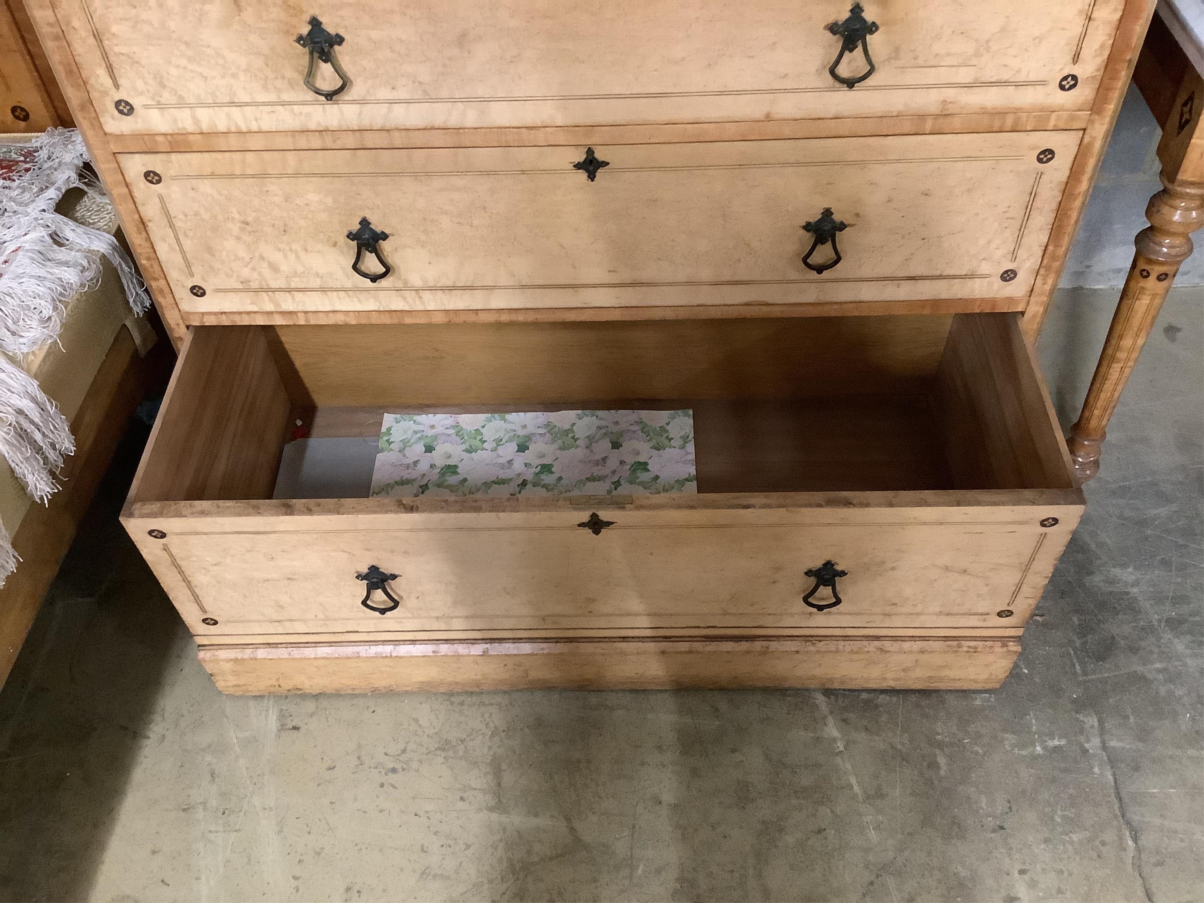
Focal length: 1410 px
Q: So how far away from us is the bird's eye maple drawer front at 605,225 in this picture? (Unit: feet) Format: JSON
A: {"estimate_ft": 5}
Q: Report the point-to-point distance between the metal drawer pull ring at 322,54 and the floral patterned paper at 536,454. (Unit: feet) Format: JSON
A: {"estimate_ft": 2}
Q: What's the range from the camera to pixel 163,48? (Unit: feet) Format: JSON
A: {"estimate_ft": 4}
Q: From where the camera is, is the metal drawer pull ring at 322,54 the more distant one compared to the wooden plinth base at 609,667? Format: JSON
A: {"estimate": false}
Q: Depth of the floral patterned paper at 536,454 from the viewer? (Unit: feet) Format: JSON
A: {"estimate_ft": 6}
